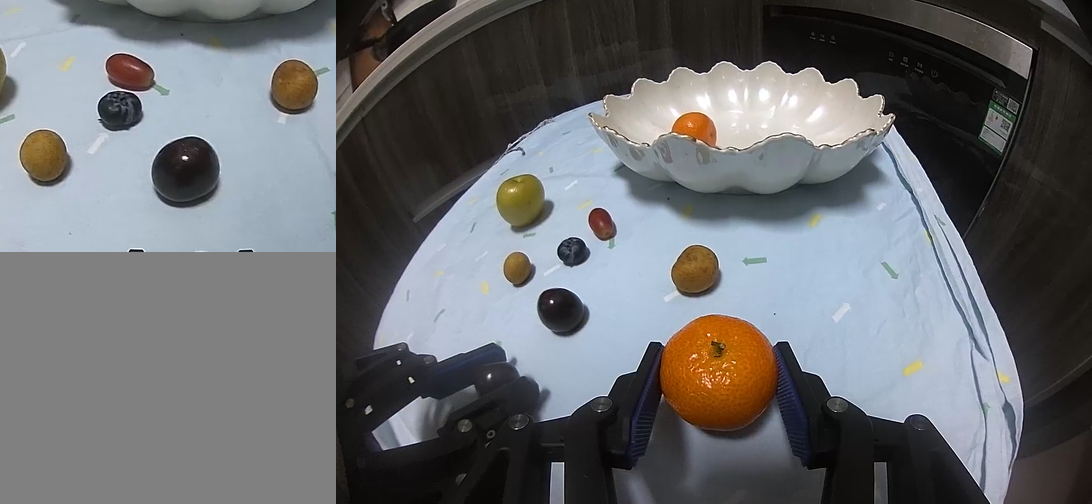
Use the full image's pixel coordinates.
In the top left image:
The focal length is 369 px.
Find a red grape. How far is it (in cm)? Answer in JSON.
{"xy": [130, 71], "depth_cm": 19.6}
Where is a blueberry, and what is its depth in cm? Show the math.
Pixel: (121, 110)
Endpoints: (97, 111), (142, 111)
Span in pixels = 142 - 97 = 45 px
True span: about 2.2 cm
Depth = focal length * true span / span in pixels = 369 * 2.2 / 45 = 18.0 cm
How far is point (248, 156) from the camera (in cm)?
17.1
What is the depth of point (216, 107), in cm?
19.3
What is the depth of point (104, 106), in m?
0.176
